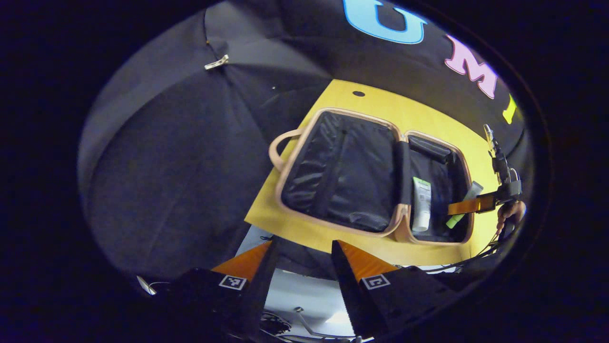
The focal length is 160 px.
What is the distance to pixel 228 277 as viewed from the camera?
0.066 m

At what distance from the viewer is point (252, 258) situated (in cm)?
10.4

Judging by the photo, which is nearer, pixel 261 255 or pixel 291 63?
pixel 261 255

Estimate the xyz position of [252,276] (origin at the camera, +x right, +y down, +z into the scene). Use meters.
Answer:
(-0.035, 0.080, 0.078)

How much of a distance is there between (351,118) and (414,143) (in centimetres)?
18.7

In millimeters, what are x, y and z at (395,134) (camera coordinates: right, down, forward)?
(232, -115, 327)

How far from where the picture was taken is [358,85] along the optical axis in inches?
22.54

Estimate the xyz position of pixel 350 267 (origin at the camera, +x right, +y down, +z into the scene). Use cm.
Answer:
(3.5, 7.9, 9.0)

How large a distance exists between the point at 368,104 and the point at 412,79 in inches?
12.08

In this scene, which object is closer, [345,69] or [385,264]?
[385,264]

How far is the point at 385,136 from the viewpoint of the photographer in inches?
12.83

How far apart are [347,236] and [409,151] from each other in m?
0.261

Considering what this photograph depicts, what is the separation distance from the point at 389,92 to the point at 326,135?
0.544m

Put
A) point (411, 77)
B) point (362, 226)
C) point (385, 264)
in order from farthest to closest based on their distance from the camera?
point (411, 77)
point (362, 226)
point (385, 264)

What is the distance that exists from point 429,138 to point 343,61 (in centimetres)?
52.0

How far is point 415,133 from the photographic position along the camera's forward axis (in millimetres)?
319

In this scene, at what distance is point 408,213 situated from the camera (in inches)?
9.24

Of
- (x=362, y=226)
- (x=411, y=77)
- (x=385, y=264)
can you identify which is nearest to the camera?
(x=385, y=264)

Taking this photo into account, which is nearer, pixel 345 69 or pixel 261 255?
pixel 261 255

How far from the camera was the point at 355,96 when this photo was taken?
51.8 cm

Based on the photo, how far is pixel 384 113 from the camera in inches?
18.43

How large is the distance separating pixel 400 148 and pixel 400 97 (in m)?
0.494

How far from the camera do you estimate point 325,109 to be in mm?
370
